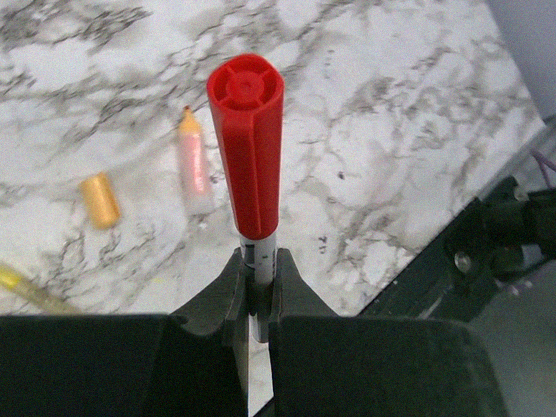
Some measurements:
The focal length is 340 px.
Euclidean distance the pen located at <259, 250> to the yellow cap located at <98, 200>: 225 millimetres
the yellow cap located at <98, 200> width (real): 24 millimetres
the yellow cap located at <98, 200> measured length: 41 millimetres
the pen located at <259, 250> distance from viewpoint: 92 millimetres
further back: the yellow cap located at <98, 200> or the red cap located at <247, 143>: the yellow cap
